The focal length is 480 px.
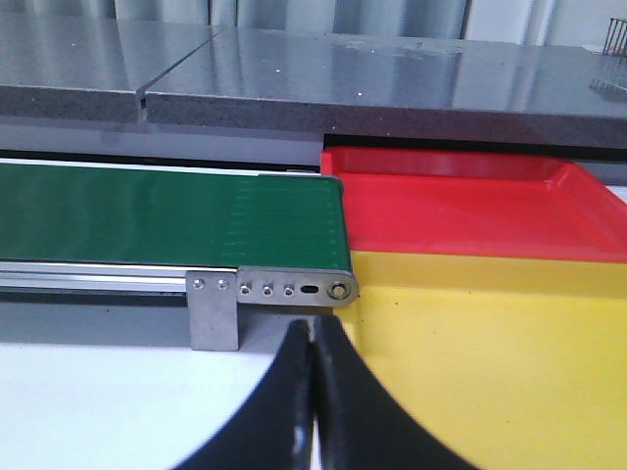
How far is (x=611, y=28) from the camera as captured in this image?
112.5cm

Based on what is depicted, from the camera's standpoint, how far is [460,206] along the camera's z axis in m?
0.562

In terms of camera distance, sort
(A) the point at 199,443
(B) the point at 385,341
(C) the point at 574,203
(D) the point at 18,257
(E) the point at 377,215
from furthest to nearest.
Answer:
1. (C) the point at 574,203
2. (E) the point at 377,215
3. (B) the point at 385,341
4. (D) the point at 18,257
5. (A) the point at 199,443

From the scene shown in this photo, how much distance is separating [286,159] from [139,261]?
34.4cm

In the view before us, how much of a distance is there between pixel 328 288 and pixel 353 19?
0.993 metres

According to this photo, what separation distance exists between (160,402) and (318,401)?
245 millimetres

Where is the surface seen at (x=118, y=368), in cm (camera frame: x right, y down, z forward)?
(-13.0, 9.8, 32.9)

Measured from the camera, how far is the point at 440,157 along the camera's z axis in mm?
617

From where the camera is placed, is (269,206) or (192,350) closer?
(192,350)

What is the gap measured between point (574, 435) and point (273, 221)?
24.4cm

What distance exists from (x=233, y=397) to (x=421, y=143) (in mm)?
426

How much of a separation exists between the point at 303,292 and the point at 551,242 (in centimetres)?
31.0

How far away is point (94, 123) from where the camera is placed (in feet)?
1.981

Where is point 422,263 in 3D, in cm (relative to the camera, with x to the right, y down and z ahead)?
(9.6, 3.4, 41.5)

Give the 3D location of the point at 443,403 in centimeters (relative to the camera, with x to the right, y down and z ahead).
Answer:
(8.6, 11.6, 31.4)

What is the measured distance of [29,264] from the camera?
313 mm

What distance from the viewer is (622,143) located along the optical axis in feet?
1.983

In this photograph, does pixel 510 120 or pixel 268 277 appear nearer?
pixel 268 277

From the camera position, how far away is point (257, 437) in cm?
6.9

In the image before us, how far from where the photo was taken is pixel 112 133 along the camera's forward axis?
0.611m

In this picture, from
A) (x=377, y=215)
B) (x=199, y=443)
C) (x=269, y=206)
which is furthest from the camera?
(x=377, y=215)

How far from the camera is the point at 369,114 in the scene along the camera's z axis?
58.5 centimetres

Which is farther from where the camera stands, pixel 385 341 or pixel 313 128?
pixel 313 128
